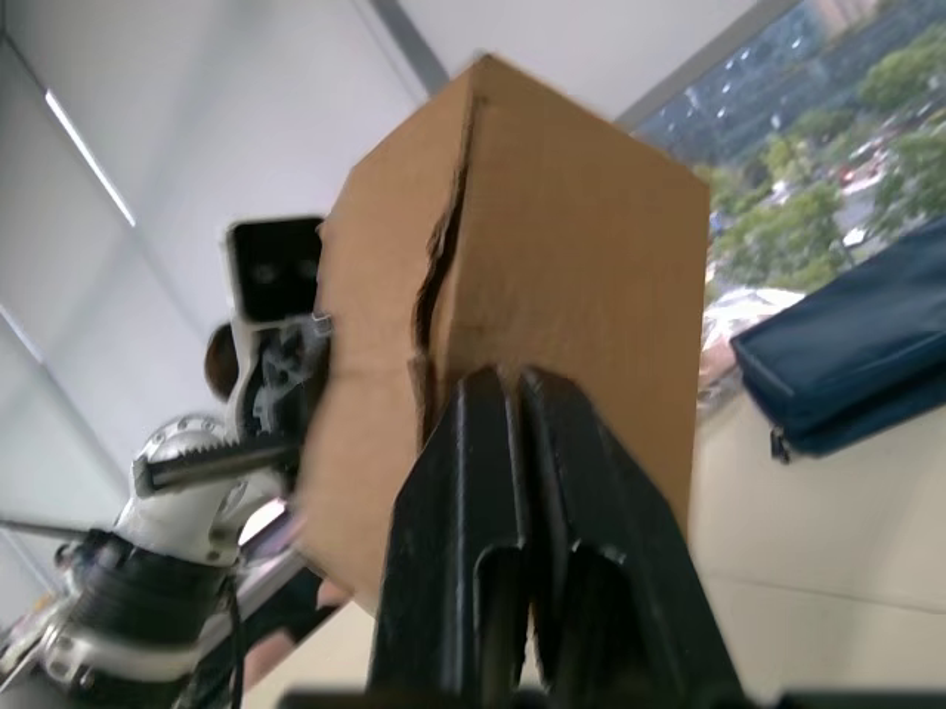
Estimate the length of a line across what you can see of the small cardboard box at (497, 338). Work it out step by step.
Actual size ~ 9.0 cm
Edge pixels: (335, 325), (698, 355)
Size in pixels = sqrt((698 - 335)**2 + (355 - 325)**2) = 364 px
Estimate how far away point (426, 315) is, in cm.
10.5
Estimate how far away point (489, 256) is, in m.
0.11
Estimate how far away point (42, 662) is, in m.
0.23
